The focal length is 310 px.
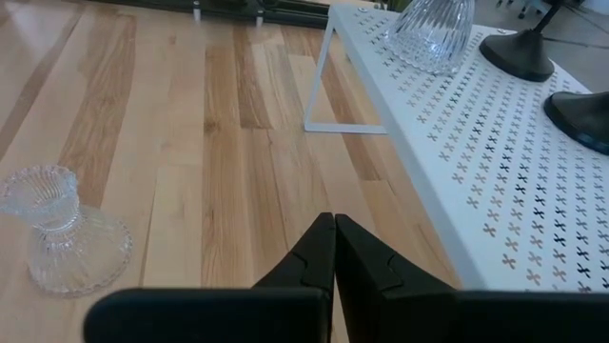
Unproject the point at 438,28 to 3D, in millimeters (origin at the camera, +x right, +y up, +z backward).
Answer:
(105, 113, -242)

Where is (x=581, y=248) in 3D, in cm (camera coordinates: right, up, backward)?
(13.8, -3.8, -15.3)

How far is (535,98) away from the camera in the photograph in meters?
0.253

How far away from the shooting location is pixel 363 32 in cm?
26.4

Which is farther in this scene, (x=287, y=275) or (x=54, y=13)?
(x=54, y=13)

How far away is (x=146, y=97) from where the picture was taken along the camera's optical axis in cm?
37.7

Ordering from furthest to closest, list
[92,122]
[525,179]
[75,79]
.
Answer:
[75,79] → [92,122] → [525,179]

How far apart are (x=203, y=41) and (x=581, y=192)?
0.494 m

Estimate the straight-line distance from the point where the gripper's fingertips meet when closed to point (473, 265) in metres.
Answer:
0.069

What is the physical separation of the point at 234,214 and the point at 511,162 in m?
0.229

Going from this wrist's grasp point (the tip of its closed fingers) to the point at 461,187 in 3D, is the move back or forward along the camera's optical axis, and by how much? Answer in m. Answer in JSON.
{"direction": "forward", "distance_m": 0.053}

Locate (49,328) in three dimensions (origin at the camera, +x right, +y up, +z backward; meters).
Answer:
(-0.176, -0.107, -0.212)

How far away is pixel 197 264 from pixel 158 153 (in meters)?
0.133

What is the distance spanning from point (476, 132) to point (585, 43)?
4.689 m

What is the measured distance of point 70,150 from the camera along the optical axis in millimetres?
306

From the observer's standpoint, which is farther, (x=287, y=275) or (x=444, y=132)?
(x=444, y=132)

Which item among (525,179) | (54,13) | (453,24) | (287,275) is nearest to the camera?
(287,275)

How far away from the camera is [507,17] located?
137.56 inches

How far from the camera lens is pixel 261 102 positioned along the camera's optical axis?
1.370 feet

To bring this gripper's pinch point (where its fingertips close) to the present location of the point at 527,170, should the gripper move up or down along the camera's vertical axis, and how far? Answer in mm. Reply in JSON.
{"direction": "up", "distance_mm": 20}

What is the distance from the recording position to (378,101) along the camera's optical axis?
0.210m

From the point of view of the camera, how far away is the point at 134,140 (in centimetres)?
33.1

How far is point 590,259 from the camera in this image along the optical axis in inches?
5.87

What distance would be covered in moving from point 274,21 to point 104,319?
61.5cm

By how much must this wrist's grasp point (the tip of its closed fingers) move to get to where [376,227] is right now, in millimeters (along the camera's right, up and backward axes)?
(65, -39, -217)

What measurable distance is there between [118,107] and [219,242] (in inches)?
8.31
